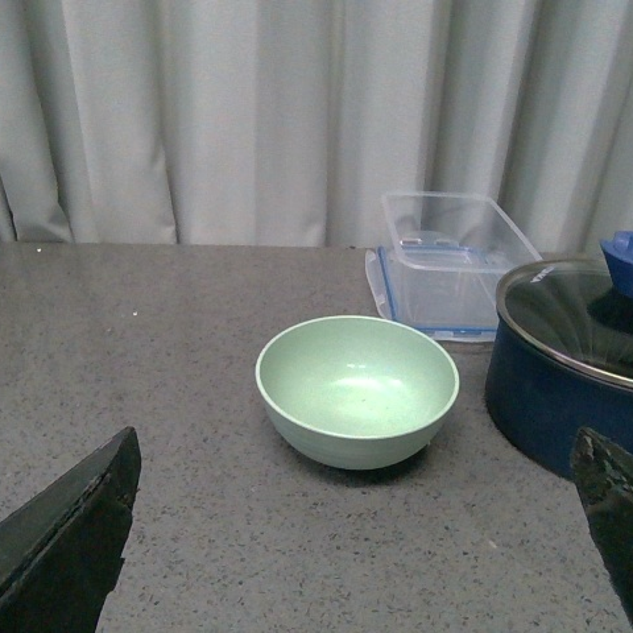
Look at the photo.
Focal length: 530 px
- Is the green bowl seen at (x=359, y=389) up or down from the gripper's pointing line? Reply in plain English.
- In the gripper's frame, pointing straight at the green bowl seen at (x=359, y=389) requires the gripper to move down.
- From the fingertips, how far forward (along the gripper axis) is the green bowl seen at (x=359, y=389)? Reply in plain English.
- In the gripper's forward direction, the gap from the tips to the green bowl seen at (x=359, y=389) measures 25.9 centimetres.
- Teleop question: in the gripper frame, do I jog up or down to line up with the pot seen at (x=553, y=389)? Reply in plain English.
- In the end effector's frame, the vertical direction toward the pot seen at (x=553, y=389) is down.
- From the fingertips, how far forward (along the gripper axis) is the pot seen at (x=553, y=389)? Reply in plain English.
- In the gripper's forward direction, the gap from the tips to the pot seen at (x=553, y=389) measures 19.0 centimetres.
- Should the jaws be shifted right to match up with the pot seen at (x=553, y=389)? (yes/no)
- yes
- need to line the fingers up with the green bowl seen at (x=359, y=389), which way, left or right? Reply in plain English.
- From the hand's current position, the green bowl seen at (x=359, y=389) is to the right.
